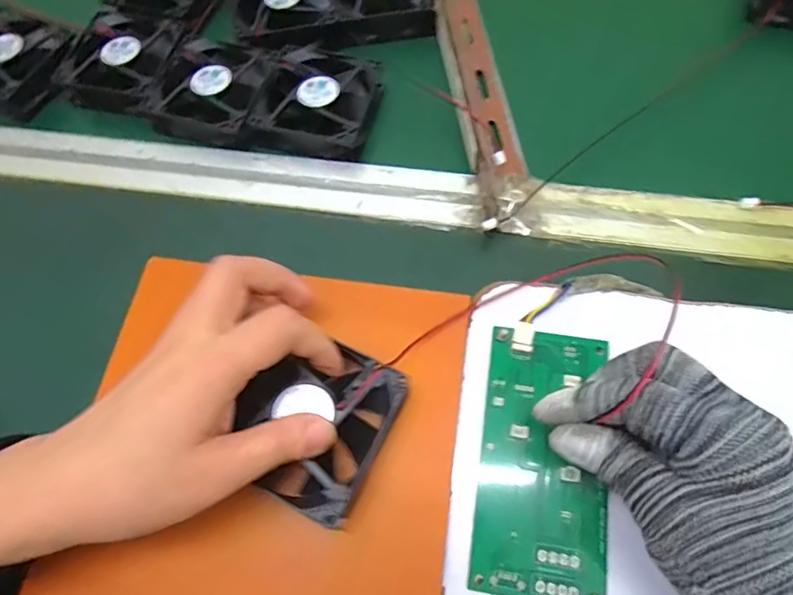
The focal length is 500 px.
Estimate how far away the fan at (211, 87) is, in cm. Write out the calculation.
Edge pixels: (224, 42), (192, 143)
Actual size ≈ 8.0 cm
Apparent size = √((224 - 192)² + (143 - 42)²) = 106 px
Distance from the camera = focal length × actual size / apparent size = 500 × 8.0 / 106 = 37.7 cm
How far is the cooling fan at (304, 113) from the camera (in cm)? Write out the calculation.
Edge pixels: (260, 91), (374, 120)
Actual size ≈ 8.7 cm
Apparent size = √((374 - 260)² + (120 - 91)²) = 118 px
Distance from the camera = focal length × actual size / apparent size = 500 × 8.7 / 118 = 36.9 cm
